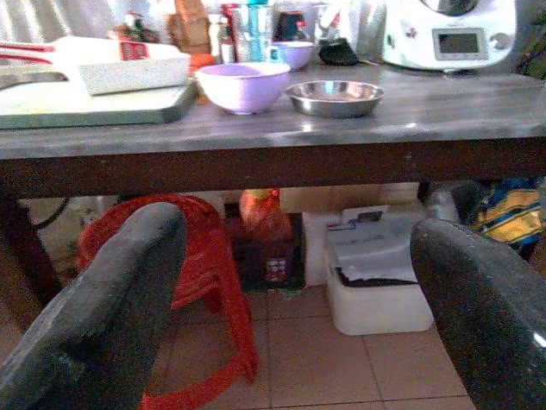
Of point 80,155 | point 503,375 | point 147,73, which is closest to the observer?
point 503,375

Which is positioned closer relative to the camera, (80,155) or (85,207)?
(80,155)

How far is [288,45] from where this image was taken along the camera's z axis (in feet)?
3.07

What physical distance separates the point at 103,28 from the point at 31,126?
2.111ft

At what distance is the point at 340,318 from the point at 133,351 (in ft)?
3.41

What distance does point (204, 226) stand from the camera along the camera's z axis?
0.75 meters

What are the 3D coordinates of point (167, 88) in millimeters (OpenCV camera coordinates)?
(-194, -215, 639)

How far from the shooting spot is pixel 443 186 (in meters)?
1.17

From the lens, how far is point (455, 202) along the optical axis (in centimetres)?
116.3

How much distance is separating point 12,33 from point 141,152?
835 millimetres

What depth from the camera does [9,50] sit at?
563 mm

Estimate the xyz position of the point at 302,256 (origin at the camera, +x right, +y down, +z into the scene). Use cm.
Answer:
(10.0, 17.7, 119.5)

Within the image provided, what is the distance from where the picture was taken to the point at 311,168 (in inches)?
19.61

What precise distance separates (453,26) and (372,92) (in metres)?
0.43

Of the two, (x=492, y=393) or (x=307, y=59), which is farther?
(x=307, y=59)

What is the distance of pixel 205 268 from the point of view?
2.351ft

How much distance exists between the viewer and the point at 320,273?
1.17 m

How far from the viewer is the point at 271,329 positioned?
43.18 inches

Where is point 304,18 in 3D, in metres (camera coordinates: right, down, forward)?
(0.087, -0.528, 0.977)

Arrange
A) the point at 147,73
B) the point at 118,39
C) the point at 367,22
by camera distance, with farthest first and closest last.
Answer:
the point at 367,22
the point at 118,39
the point at 147,73

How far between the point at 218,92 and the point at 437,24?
0.62m

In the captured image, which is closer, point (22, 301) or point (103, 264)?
point (103, 264)

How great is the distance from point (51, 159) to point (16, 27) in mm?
740
